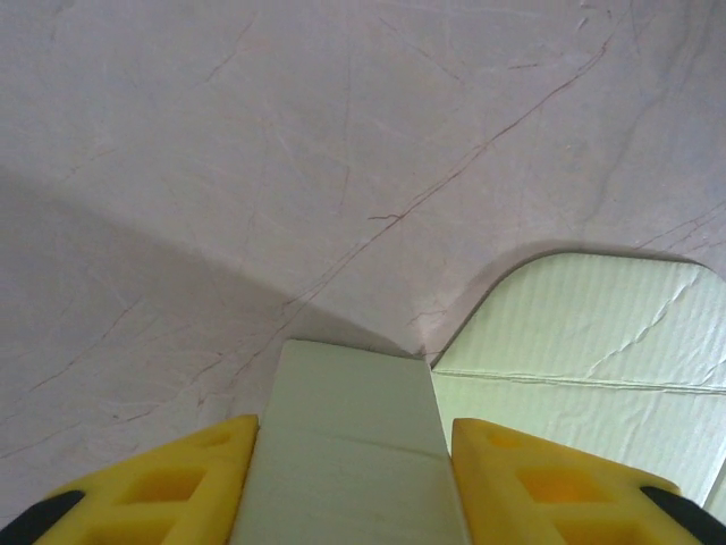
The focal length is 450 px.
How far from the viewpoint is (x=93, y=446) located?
0.130 meters

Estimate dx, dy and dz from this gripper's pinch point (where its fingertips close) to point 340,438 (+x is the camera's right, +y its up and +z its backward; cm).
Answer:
(-0.4, 0.3, 0.6)

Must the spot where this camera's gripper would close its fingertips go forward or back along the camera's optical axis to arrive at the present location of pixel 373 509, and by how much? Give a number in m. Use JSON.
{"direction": "back", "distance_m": 0.020}

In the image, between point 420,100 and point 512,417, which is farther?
point 512,417

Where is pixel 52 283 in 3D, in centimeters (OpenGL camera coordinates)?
(-7.8, -0.2, -11.3)

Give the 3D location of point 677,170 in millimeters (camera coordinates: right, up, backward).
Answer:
(81, 26, -112)

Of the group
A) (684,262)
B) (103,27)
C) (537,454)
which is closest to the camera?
(537,454)

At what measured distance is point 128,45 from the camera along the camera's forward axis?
0.314 ft

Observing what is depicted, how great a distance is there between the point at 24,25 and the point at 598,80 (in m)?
0.128

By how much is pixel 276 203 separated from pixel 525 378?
0.086 meters

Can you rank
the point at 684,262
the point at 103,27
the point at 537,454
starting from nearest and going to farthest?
1. the point at 537,454
2. the point at 103,27
3. the point at 684,262

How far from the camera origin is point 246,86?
0.327ft

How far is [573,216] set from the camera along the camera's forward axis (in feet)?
0.375

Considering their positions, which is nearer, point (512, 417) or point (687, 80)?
point (687, 80)

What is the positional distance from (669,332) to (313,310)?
4.03 inches

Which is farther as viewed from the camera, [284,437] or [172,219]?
[172,219]

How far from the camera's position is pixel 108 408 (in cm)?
12.6

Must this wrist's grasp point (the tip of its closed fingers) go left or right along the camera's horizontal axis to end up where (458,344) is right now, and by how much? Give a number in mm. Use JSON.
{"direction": "right", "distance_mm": 28}

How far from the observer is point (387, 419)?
0.095 meters

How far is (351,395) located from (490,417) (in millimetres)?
55

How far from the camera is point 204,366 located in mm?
123

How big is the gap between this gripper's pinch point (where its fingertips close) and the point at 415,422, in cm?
1.3

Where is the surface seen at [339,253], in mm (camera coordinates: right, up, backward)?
(-4, 5, -114)

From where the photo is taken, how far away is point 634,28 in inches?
3.94

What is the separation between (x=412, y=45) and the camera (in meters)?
0.099

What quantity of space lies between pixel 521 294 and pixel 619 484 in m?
0.063
